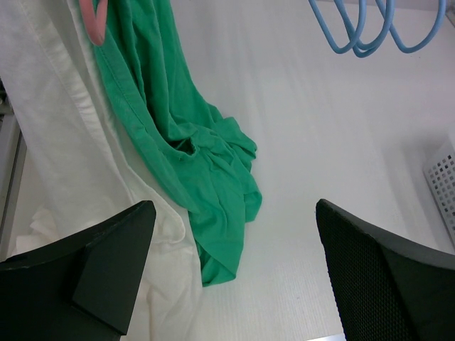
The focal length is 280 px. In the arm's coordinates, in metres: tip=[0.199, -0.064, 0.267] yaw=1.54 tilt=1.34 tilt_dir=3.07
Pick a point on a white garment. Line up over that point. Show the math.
White garment: pixel (65, 142)
Where the gripper would land: (201, 265)
Gap right in the image ≈ -0.111 m
Gap up in the image ≈ 0.052 m
Image right, in the arm's axes = (cos(yaw), sin(yaw)) = (cos(1.54), sin(1.54)) = (0.031, 1.000)
Image up, in the arm's axes = (-sin(yaw), cos(yaw)) = (-1.000, 0.031)
Move = gap right × image right + gap up × image up = -0.111 × (0.031, 1.000) + 0.052 × (-1.000, 0.031) = (-0.055, -0.109) m
Goal = tip + move = (0.199, -0.064) + (-0.055, -0.109) = (0.144, -0.173) m
Length of the move = √((-0.055)² + (-0.109)²) = 0.122 m
Lined up before moving (within 0.02 m)? 0.122 ≥ 0.02, so no
